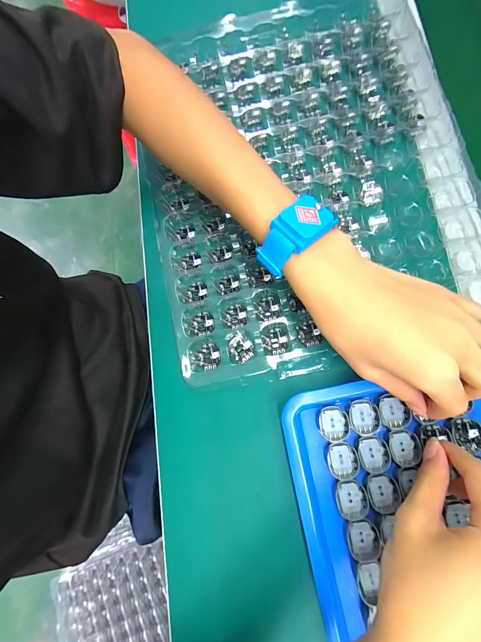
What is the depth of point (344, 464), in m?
0.235
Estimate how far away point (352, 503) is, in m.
0.228
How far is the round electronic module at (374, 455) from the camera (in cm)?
23.5
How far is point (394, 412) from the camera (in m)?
0.237
